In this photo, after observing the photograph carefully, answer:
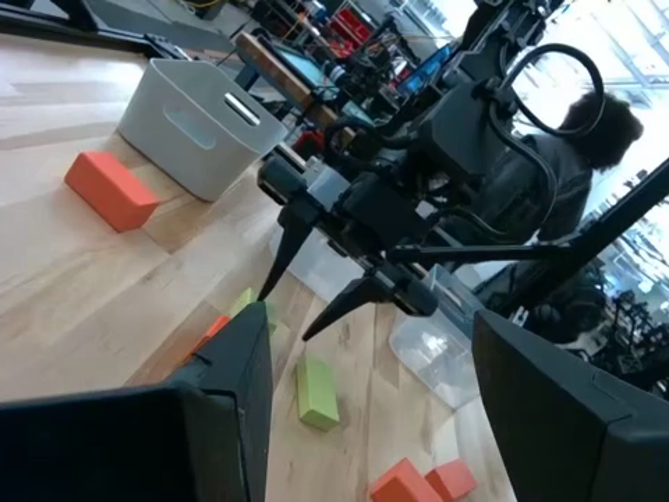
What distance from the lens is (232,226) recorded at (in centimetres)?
50.5

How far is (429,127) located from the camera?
333 mm

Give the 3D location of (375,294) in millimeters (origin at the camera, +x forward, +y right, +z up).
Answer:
(383, 36, -37)

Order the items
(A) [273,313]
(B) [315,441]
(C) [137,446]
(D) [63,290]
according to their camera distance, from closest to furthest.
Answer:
(C) [137,446] → (D) [63,290] → (B) [315,441] → (A) [273,313]

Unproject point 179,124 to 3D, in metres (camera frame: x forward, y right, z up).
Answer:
(0.465, -0.155, 0.127)

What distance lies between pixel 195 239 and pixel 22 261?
0.16 m

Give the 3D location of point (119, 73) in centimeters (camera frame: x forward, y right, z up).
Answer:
(59.8, -27.5, 22.8)

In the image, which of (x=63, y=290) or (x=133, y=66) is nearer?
(x=63, y=290)

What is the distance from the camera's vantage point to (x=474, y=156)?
336mm

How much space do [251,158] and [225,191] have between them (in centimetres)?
5.8

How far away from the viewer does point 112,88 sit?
550 mm

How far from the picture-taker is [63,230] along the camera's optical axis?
0.33 m

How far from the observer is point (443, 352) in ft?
1.74

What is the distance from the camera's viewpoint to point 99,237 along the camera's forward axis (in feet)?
1.14

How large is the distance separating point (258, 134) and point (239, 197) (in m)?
0.12

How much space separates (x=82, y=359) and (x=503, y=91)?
13.49 inches

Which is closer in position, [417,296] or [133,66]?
[417,296]

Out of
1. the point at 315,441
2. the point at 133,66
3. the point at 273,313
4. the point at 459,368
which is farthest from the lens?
the point at 133,66

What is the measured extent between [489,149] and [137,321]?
28.3 cm

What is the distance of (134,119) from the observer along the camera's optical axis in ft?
1.54

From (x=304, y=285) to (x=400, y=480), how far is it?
0.25m

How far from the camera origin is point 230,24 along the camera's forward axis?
421.9 cm
